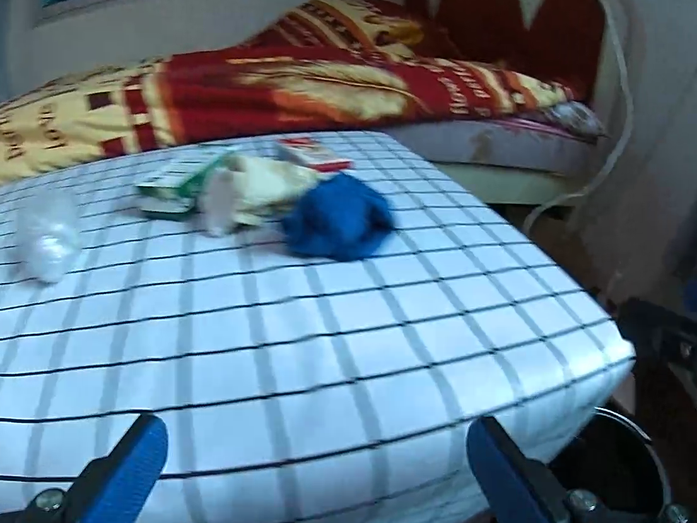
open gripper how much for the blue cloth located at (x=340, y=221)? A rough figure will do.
7cm
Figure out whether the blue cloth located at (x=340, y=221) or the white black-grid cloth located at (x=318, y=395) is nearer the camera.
the white black-grid cloth
